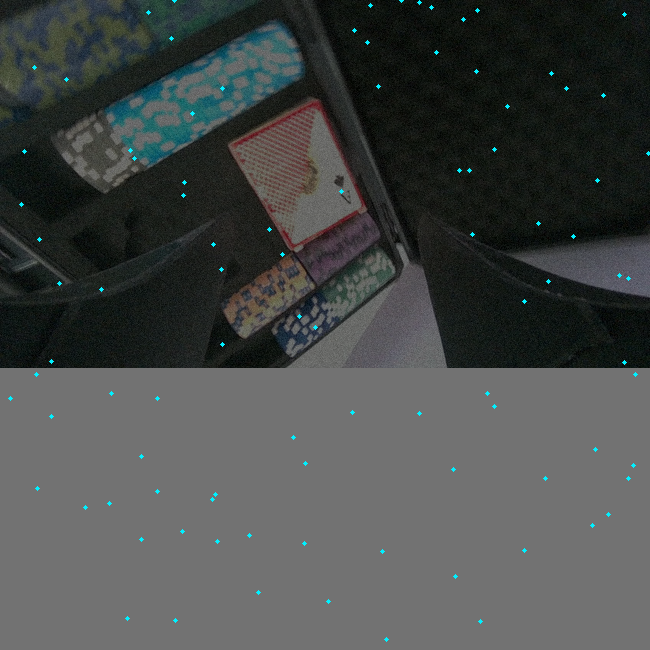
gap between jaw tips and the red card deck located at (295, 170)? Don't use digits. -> nine centimetres
